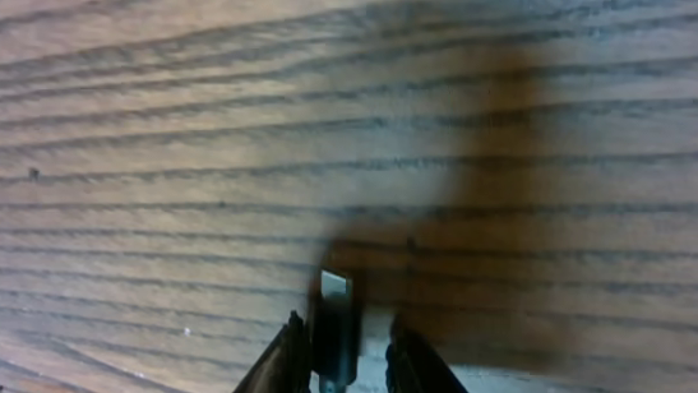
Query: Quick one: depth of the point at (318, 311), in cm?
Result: 9.8 cm or so.
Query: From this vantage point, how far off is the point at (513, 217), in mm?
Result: The point at (513, 217) sits about 85 mm away.
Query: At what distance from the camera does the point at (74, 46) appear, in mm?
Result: 103 mm or so.
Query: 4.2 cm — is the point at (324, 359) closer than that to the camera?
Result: no
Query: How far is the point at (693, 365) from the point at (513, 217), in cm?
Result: About 4.8 cm.
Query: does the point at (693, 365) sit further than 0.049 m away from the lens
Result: yes
